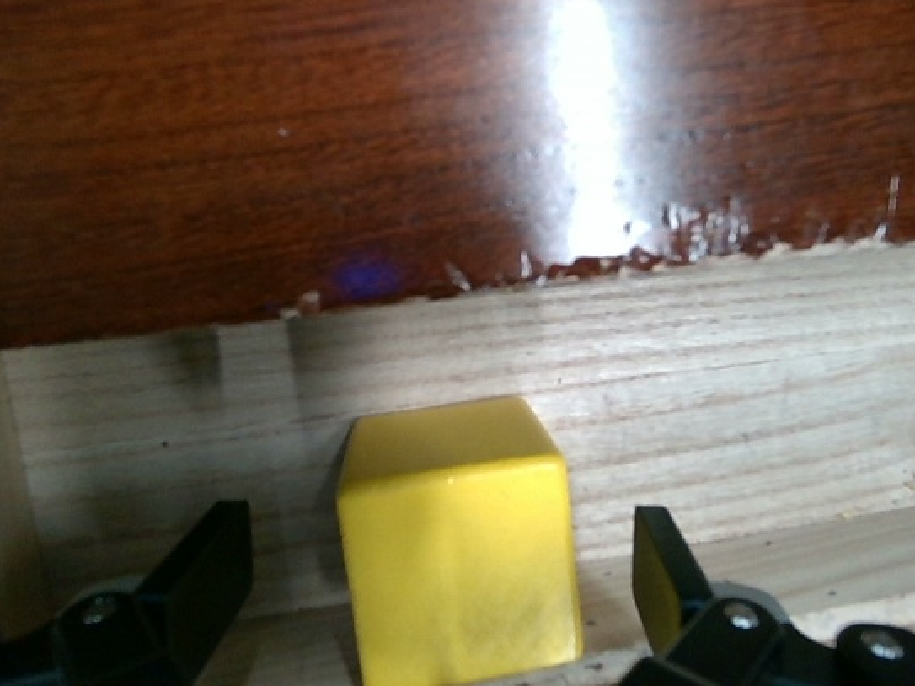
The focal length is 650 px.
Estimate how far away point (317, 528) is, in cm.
18.4
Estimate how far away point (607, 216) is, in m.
0.096
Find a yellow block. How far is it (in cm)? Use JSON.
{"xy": [450, 493], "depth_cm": 13.8}
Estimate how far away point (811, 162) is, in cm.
10.0
